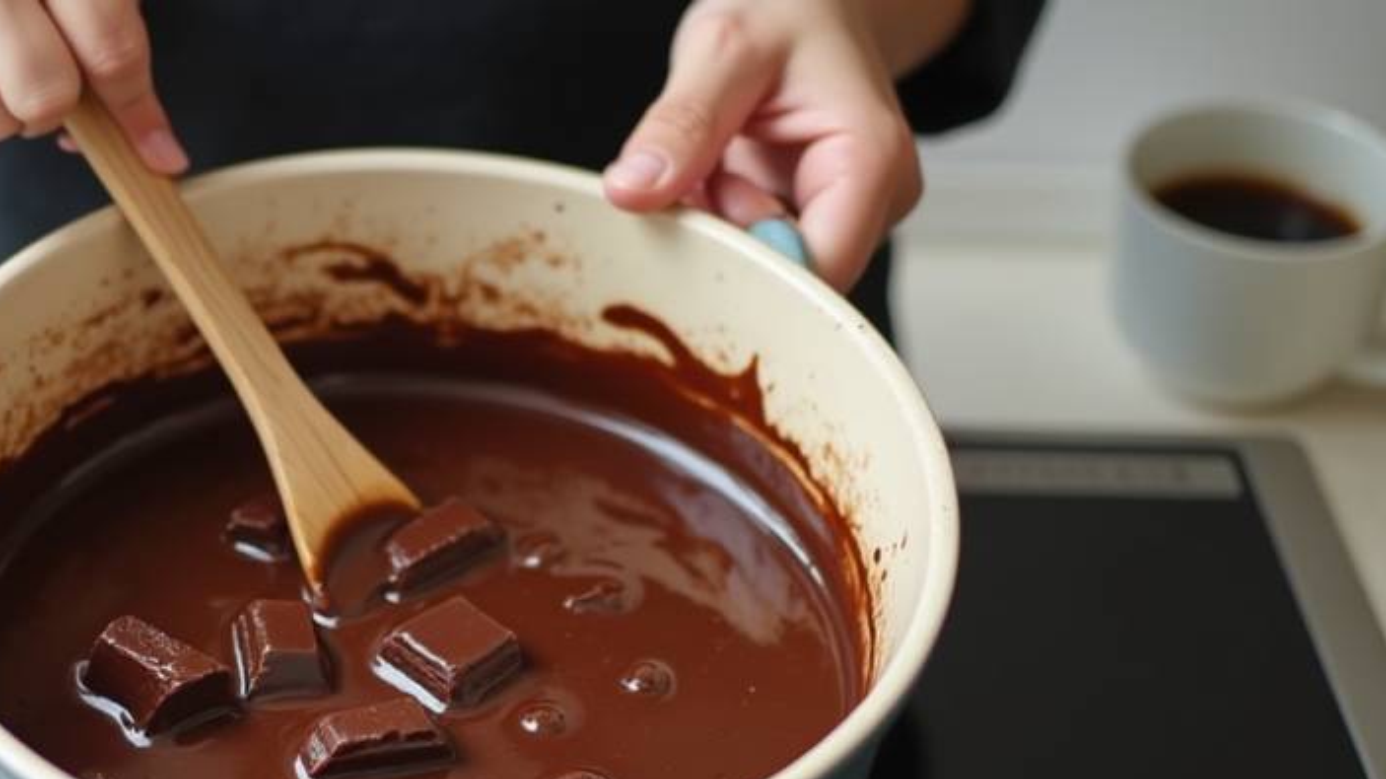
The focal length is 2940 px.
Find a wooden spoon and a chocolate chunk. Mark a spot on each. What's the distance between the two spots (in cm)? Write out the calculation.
Wooden spoon: pixel (249, 357), depth ~ 69.8 cm
Chocolate chunk: pixel (156, 677), depth ~ 64.8 cm
Gap across the image ~ 7.6 cm
Depth gap = 69.8 - 64.8 = 5.0 cm
Straight-line distance = sqrt(gap across the image**2 + depth gap**2) = sqrt(7.6**2 + 5.0**2) = 9.1 cm
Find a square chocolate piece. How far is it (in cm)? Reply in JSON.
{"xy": [377, 744], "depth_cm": 63.6}
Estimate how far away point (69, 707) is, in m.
0.666
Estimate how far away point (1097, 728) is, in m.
0.742
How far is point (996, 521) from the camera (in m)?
0.809
